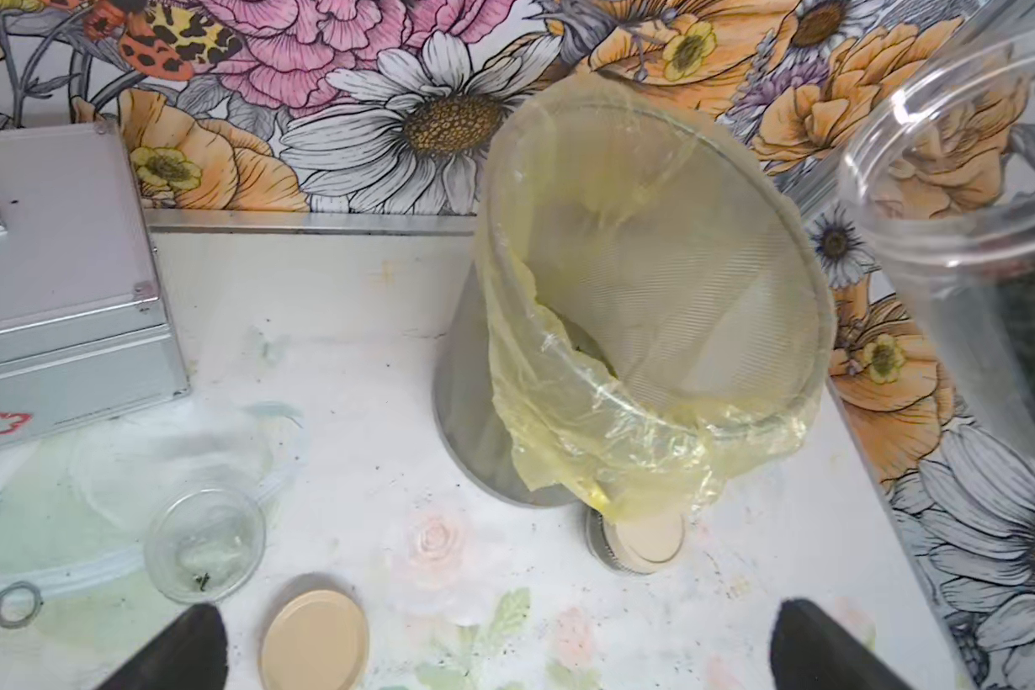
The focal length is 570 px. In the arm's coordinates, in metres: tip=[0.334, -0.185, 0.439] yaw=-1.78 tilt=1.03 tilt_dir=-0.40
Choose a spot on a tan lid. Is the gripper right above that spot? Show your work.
Tan lid: at (315, 644)
Going straight down, the gripper lands at: (344, 666)
Offset right in the picture ≈ -0.024 m
Offset up in the picture ≈ 0.014 m
Picture right, in the arm's axes = (cos(yaw), sin(yaw)) = (cos(-1.78), sin(-1.78)) = (-0.208, -0.978)
Picture up, in the arm's axes = (-sin(yaw), cos(yaw)) = (0.978, -0.208)
Move = offset right · picture right + offset up · picture up = -0.024 · (-0.208, -0.978) + 0.014 · (0.978, -0.208) = (0.019, 0.021) m
Goal = tip + move = (0.334, -0.185) + (0.019, 0.021) = (0.353, -0.164) m
Length of the move = √(0.019² + 0.021²) = 0.028 m
Lined up (within 0.02 m)? 0.028 ≥ 0.02, so no
